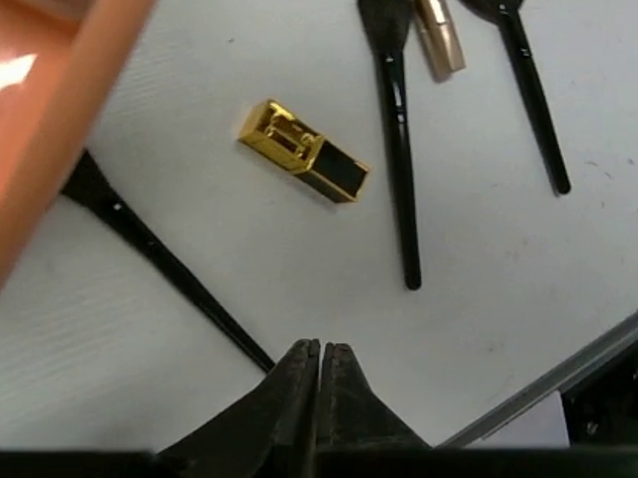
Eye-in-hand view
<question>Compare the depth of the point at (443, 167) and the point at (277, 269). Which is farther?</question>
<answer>point at (443, 167)</answer>
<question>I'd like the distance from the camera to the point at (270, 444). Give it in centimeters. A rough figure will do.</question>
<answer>8</answer>
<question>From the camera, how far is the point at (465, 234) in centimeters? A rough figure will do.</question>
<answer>43</answer>
